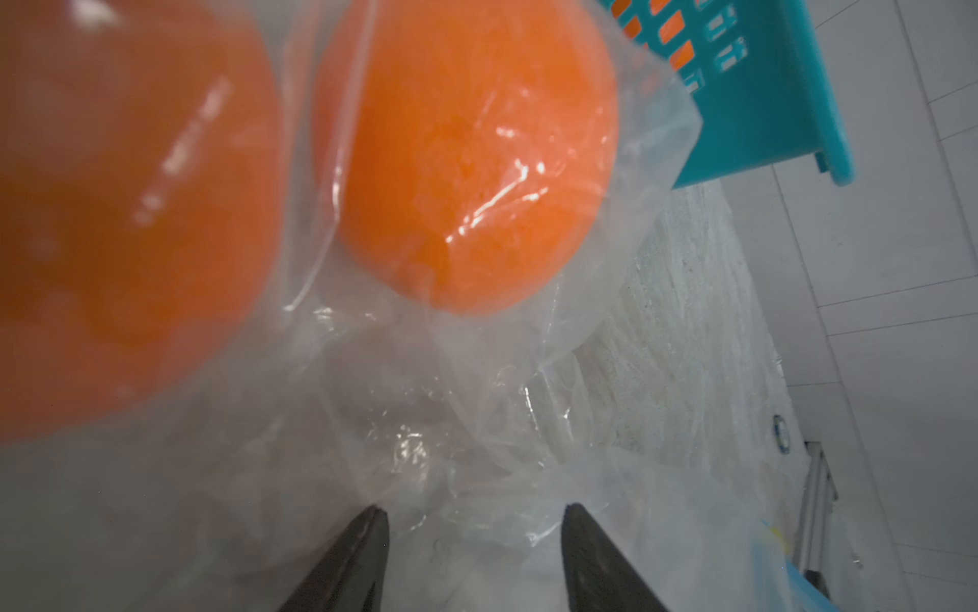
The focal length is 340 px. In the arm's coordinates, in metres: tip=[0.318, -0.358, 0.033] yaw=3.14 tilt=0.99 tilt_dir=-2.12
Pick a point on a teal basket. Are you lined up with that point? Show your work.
Teal basket: at (741, 47)
Where the gripper would land if lowered straight down: (439, 500)
Error right in the picture: about 0.056 m
Error up in the picture: about 0.134 m
Picture right, in the arm's axes = (cos(yaw), sin(yaw)) = (cos(3.14), sin(3.14)) = (-1.000, 0.002)
Picture up, in the arm's axes = (-sin(yaw), cos(yaw)) = (-0.002, -1.000)
Move = error right * picture right + error up * picture up = 0.056 * (-1.000, 0.002) + 0.134 * (-0.002, -1.000) = (-0.056, -0.134) m
New position = tip + move = (0.318, -0.358) + (-0.056, -0.134) = (0.262, -0.492) m
Distance to move = sqrt((-0.056)^2 + (-0.134)^2) = 0.145 m
Lined up (within 0.02 m)? 0.145 >= 0.02, so no
